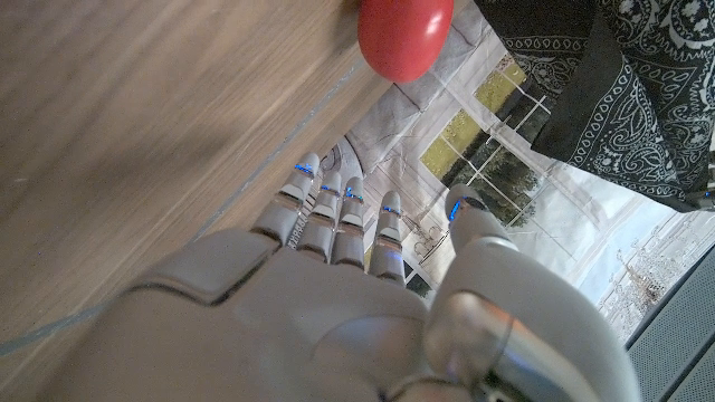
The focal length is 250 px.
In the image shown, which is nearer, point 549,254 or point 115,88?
point 115,88

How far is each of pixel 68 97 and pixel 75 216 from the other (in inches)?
3.01

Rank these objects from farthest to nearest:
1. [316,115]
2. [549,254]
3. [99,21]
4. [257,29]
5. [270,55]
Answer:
[549,254] > [316,115] > [270,55] > [257,29] > [99,21]

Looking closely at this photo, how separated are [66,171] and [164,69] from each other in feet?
0.203

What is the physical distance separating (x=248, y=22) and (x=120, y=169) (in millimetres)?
102

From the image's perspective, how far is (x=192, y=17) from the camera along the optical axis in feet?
0.354

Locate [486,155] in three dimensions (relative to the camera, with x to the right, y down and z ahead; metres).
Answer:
(0.295, -0.118, 0.589)

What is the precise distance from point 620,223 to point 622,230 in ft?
0.071

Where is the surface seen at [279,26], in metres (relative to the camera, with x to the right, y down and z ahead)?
(-0.051, -0.105, 0.154)

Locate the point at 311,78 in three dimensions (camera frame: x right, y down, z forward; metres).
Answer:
(-0.049, -0.115, 0.237)

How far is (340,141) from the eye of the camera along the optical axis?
584 mm

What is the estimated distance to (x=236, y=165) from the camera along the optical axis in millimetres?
246

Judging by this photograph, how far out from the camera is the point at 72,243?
0.489 ft

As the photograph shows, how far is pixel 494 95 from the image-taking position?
0.587 meters

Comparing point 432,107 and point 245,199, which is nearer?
point 245,199

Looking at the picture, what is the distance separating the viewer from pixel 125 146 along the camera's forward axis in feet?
0.424

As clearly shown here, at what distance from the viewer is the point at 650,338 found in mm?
1138

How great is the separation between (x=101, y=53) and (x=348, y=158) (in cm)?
50.4

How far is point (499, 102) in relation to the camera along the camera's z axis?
586mm

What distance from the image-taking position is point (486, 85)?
0.588 meters

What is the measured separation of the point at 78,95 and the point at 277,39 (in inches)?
4.14

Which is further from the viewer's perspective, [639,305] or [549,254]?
[639,305]

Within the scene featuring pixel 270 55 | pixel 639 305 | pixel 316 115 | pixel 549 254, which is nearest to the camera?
pixel 270 55
